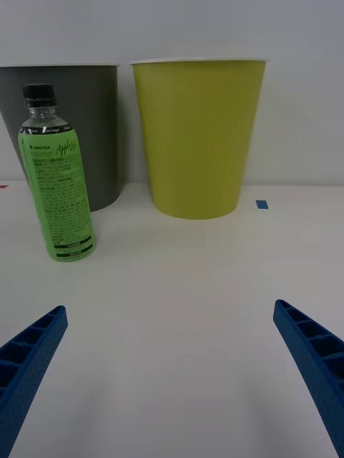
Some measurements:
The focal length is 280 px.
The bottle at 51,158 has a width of 6.2 cm.
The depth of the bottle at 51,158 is 30.3 cm.
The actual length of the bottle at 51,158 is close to 20.6 cm.
